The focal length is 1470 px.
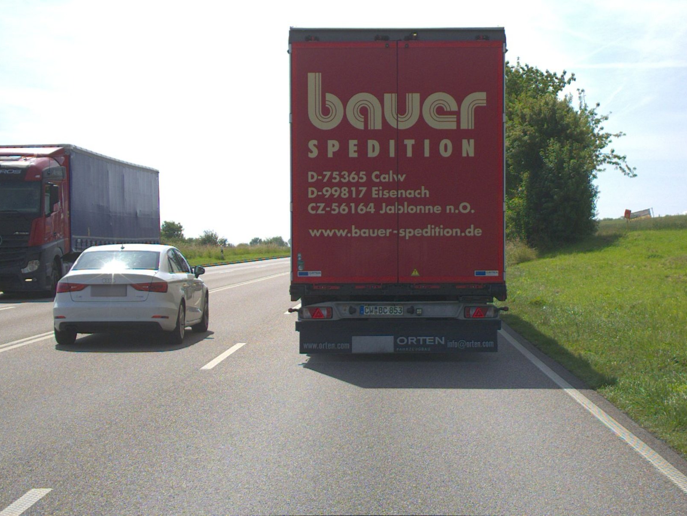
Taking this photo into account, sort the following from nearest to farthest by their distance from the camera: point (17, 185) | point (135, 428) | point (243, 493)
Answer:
point (243, 493), point (135, 428), point (17, 185)

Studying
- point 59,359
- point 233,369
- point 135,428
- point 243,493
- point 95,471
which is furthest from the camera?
point 59,359

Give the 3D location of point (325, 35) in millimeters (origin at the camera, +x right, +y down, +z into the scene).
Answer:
(-210, -2530, 16902)

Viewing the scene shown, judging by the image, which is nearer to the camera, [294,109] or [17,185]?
[294,109]

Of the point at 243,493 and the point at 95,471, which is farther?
the point at 95,471

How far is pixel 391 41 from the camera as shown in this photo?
16.8m

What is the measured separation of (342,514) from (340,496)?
0.50 meters

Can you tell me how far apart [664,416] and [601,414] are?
0.56 m

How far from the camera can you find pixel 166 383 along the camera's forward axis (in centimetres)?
1503

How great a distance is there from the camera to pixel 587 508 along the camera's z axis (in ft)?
26.7

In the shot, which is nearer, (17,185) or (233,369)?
(233,369)

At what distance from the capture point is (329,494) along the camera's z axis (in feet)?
28.3

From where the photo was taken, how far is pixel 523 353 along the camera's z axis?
18733 millimetres

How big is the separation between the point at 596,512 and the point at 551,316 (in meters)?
18.5

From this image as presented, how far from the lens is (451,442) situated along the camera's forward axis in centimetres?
1082

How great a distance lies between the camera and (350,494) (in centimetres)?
861

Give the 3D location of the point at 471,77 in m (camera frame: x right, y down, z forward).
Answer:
(1.47, -2.06, 16.84)

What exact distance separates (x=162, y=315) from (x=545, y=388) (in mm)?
6053

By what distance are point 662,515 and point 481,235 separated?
9050 millimetres

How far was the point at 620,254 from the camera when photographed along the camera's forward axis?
55.8m

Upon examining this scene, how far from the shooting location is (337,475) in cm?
938

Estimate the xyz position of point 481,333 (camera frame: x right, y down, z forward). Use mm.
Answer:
(1593, 865, 16988)

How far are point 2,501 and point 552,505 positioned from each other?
10.3 feet
